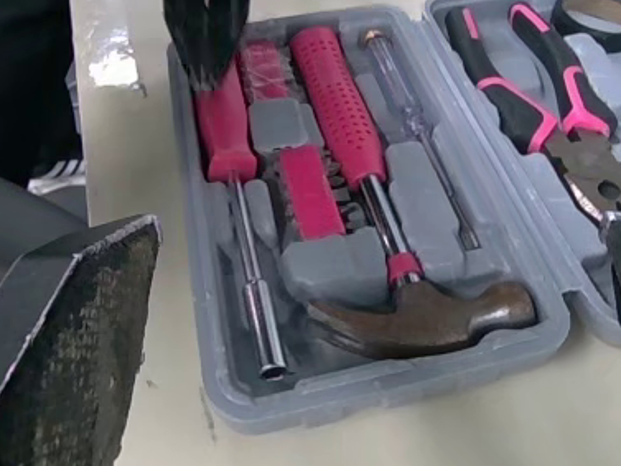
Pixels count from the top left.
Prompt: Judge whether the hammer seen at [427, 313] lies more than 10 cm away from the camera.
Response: yes

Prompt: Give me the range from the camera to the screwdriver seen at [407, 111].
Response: approximately 27.7 cm

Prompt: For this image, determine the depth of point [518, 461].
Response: approximately 19.1 cm

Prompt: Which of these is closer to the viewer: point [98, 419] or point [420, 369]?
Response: point [98, 419]

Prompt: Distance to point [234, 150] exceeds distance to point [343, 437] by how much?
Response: approximately 5.6 cm

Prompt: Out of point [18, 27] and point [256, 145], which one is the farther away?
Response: point [18, 27]

